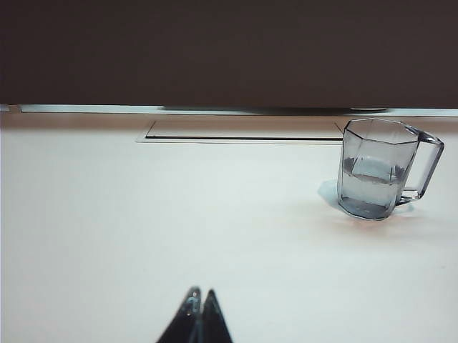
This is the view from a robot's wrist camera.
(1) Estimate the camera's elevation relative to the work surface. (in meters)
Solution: It's 0.240 m up.
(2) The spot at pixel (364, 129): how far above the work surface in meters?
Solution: It's 0.094 m up.
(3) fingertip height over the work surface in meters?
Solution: The tips are 0.161 m up.
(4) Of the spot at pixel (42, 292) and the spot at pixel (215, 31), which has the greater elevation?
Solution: The spot at pixel (215, 31) is higher.
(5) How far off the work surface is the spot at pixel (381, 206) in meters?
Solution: Its height is 0.021 m.
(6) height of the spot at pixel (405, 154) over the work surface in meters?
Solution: Its height is 0.090 m.
